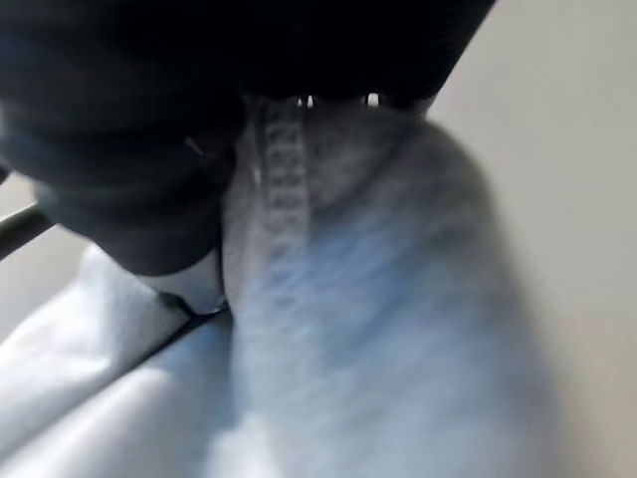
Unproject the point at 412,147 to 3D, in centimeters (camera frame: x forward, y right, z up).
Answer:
(9.8, 3.4, 3.3)

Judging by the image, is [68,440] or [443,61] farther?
[68,440]

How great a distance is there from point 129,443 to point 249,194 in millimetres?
81

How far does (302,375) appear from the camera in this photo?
0.09 metres

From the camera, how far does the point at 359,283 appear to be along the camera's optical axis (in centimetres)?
9.3

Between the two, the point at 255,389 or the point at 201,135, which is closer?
the point at 201,135

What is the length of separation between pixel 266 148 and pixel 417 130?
0.05m

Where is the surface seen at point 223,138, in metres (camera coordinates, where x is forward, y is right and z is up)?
(0.067, -0.017, 0.025)

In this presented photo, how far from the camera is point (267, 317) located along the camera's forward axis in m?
0.09

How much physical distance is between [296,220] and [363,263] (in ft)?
0.08

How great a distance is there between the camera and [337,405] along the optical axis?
9.0 cm

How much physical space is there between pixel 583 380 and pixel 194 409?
0.20 meters

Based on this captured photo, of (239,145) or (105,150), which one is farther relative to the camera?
(239,145)

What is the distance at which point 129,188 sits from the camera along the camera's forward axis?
2.58 inches

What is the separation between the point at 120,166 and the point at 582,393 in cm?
23.5

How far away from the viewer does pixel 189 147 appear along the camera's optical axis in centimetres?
6.4

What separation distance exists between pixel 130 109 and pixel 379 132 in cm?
6.5

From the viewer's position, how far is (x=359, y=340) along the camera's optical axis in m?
0.09

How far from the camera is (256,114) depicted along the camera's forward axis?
80mm

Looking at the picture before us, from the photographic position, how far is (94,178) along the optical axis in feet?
0.20

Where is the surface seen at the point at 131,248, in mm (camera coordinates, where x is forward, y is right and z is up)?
(84, -46, 2)
